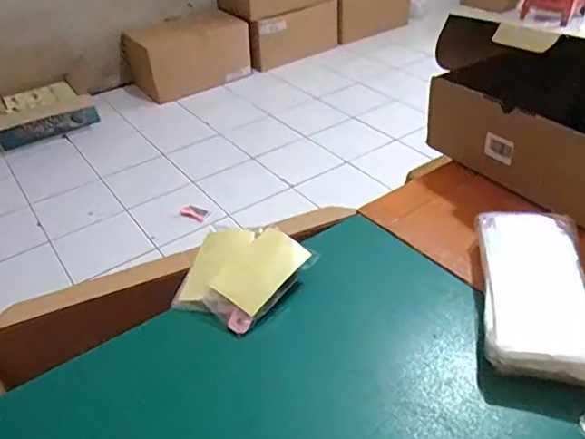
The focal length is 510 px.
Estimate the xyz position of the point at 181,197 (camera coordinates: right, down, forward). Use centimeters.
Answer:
(-46.0, -9.2, 211.3)

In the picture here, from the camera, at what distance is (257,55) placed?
2.682 m

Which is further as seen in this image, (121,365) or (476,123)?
(476,123)

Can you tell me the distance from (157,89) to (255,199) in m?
0.955

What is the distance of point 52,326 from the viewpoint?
0.708 m

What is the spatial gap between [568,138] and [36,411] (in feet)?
1.882

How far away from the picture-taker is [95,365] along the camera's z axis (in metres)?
0.449

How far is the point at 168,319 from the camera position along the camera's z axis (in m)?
0.482

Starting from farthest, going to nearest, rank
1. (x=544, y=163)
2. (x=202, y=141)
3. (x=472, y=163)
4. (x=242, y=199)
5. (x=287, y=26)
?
(x=287, y=26), (x=202, y=141), (x=242, y=199), (x=472, y=163), (x=544, y=163)

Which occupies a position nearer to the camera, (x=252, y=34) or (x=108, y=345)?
(x=108, y=345)

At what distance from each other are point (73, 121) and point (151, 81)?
0.436m

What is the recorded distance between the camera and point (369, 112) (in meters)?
2.573

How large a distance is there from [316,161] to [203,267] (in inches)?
65.75

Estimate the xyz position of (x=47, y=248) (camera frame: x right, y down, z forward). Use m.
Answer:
(-0.902, 0.105, 1.873)

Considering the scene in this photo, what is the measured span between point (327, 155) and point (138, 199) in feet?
2.681

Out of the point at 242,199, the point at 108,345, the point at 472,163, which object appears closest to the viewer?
the point at 108,345

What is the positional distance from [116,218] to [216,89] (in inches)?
43.64

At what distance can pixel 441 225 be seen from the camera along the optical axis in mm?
577

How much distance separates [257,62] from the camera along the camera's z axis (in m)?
2.766

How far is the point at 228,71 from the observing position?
8.955ft

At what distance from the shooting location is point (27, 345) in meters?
0.702

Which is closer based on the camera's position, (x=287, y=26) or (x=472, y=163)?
(x=472, y=163)

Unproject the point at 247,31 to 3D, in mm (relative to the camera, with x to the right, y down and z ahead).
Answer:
(-238, -989, 2673)
